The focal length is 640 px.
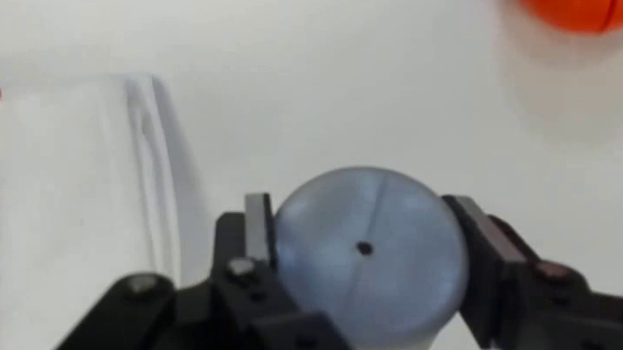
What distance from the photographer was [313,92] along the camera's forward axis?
0.285m

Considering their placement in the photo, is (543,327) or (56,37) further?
(56,37)

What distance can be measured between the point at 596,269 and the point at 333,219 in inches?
6.95

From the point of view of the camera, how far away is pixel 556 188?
11.36 inches

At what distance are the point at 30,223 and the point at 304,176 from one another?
0.119 meters

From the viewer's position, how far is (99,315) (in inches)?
4.22

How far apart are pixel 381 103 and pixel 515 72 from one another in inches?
2.22

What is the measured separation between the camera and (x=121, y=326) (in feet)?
0.343

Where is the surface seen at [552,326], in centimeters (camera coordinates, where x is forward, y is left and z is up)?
(10.8, -3.8, -2.4)

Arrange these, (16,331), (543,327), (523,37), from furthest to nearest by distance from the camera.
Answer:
(523,37) > (16,331) > (543,327)

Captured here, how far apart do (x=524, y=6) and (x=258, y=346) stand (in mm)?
197

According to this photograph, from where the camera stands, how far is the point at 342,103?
28.6 centimetres

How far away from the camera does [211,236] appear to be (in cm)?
29.5

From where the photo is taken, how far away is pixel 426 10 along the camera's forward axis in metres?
0.280

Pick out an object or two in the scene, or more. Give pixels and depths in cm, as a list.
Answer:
- folded striped towel (52,181): 25.0 cm

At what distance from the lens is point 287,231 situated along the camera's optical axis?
0.528ft

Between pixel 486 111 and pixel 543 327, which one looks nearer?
pixel 543 327

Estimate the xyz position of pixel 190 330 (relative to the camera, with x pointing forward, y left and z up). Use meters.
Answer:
(0.114, 0.022, -0.028)
